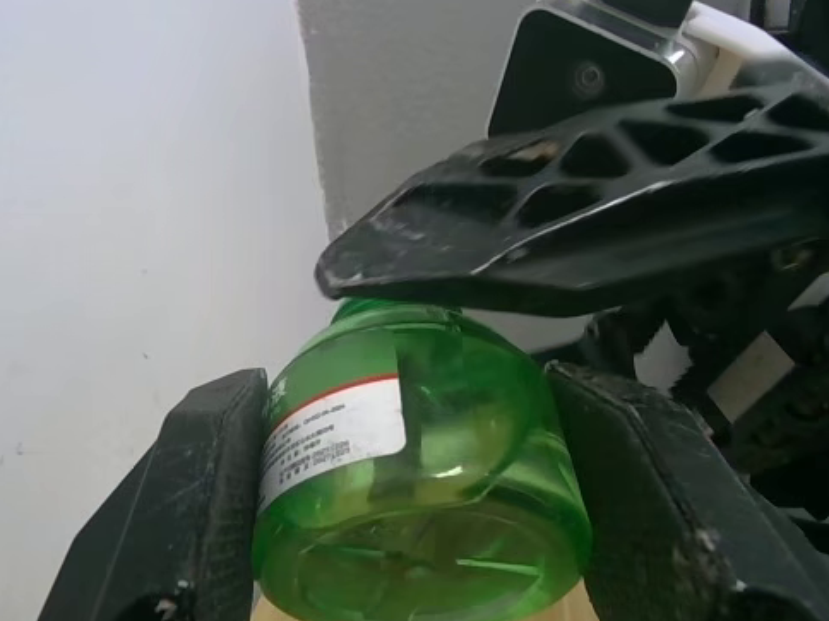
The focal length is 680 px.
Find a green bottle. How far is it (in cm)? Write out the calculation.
Position in the image: (423, 515)
Endpoints: (262, 457), (576, 489)
Apparent span = √((576 − 262)² + (489 − 457)²) = 316 px
Real span ≈ 3.7 cm
Depth = focal length × real span / apparent span = 680 × 3.7 / 316 = 8.0 cm
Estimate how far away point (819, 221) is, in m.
0.092
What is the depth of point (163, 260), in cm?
38.5
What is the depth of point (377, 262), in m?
0.085
